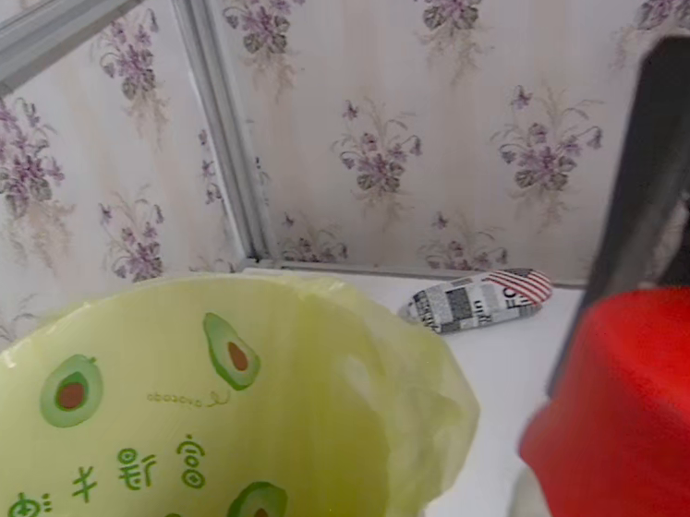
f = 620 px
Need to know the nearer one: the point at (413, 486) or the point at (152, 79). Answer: the point at (413, 486)
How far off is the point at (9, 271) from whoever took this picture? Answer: approx. 59.3 cm
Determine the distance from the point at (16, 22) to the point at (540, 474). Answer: approx. 59.7 cm
